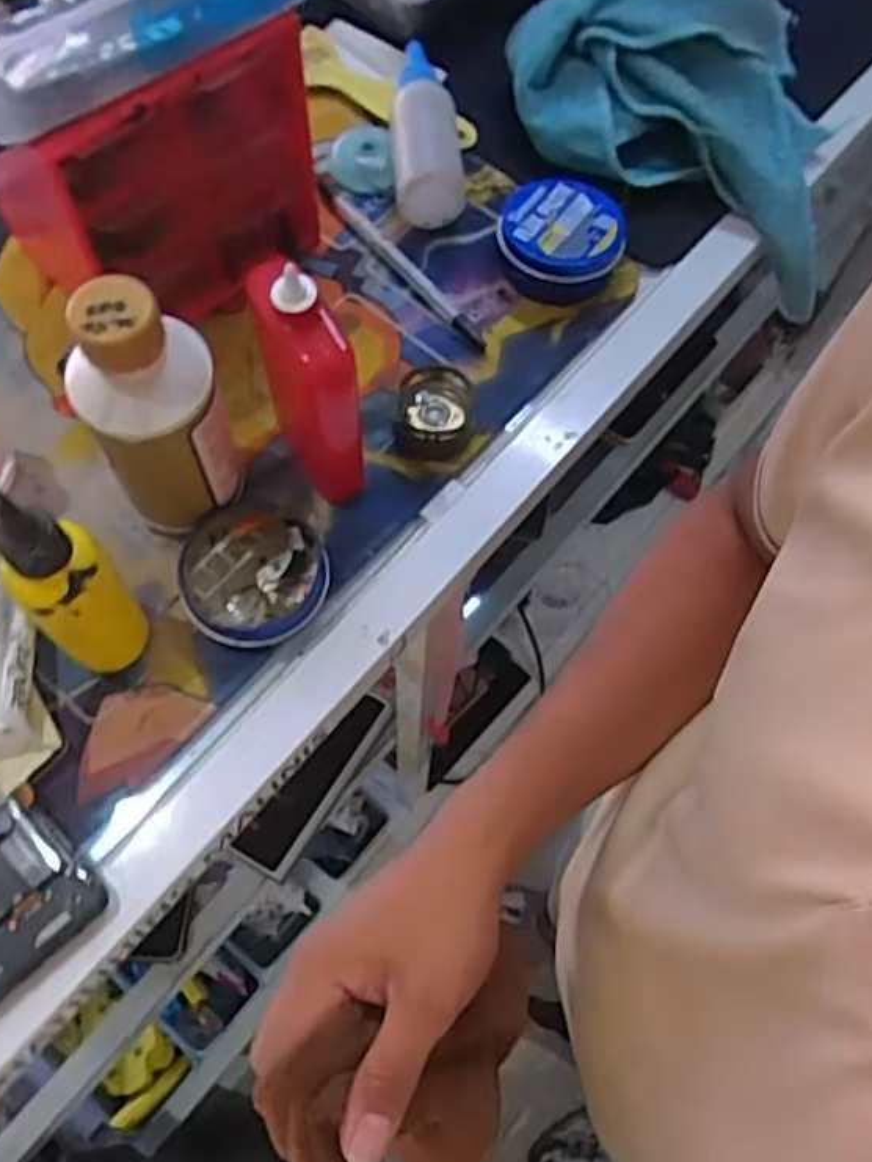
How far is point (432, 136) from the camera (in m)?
0.478
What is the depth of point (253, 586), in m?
0.391
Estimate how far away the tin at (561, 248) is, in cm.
47.5
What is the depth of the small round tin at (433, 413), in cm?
43.6
